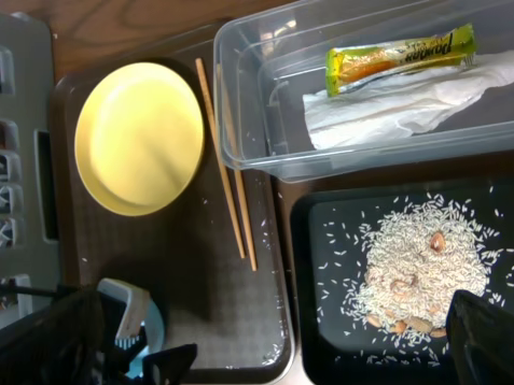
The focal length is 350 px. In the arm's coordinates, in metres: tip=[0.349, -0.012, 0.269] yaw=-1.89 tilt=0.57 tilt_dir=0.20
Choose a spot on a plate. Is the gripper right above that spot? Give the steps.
Plate: at (140, 127)
Going straight down, the gripper lands at: (353, 242)
Gap right in the picture: about -0.259 m
Gap up in the picture: about 0.136 m
Picture right, in the arm's axes = (cos(yaw), sin(yaw)) = (cos(-1.89), sin(-1.89)) = (-0.314, -0.949)
Picture up, in the arm's axes = (-sin(yaw), cos(yaw)) = (0.949, -0.314)
Move = gap right * picture right + gap up * picture up = -0.259 * (-0.314, -0.949) + 0.136 * (0.949, -0.314) = (0.210, 0.203) m
New position = tip + move = (0.349, -0.012) + (0.210, 0.203) = (0.559, 0.191) m
Distance to move = sqrt(0.210^2 + 0.203^2) = 0.292 m
Lined up (within 0.02 m)? 0.292 >= 0.02, so no
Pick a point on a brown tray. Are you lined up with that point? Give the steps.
Brown tray: at (167, 251)
Going straight down, the gripper lands at: (353, 242)
Gap right in the picture: about -0.220 m
Gap up in the picture: about -0.018 m
Picture right, in the arm's axes = (cos(yaw), sin(yaw)) = (cos(-1.89), sin(-1.89)) = (-0.314, -0.949)
Picture up, in the arm's axes = (-sin(yaw), cos(yaw)) = (0.949, -0.314)
Move = gap right * picture right + gap up * picture up = -0.220 * (-0.314, -0.949) + (-0.018) * (0.949, -0.314) = (0.052, 0.214) m
New position = tip + move = (0.349, -0.012) + (0.052, 0.214) = (0.401, 0.202) m
Distance to move = sqrt(0.052^2 + 0.214^2) = 0.220 m
Lined up (within 0.02 m)? 0.220 >= 0.02, so no
